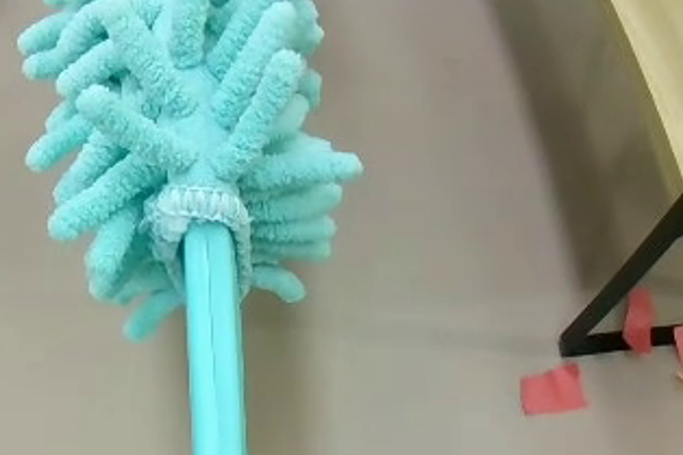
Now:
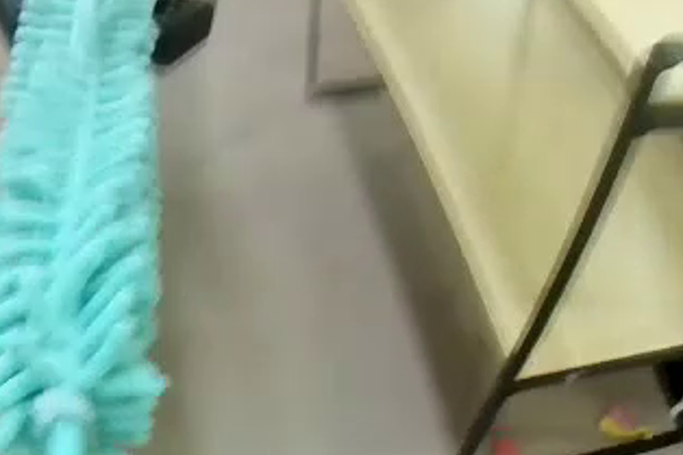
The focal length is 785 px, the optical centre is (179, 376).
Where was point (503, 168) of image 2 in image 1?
out of view
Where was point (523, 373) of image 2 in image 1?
out of view
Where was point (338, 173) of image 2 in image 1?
out of view
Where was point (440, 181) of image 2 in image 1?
out of view
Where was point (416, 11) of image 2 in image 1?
out of view
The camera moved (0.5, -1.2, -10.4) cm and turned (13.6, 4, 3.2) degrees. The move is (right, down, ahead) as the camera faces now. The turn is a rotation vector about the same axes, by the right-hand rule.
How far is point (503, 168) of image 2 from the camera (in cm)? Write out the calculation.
Match in image 1: out of view, so can't triangulate
Depth by eye: about 43.3 cm
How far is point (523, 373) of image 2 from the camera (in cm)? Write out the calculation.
Match in image 1: out of view, so can't triangulate
Depth by eye: about 36.8 cm
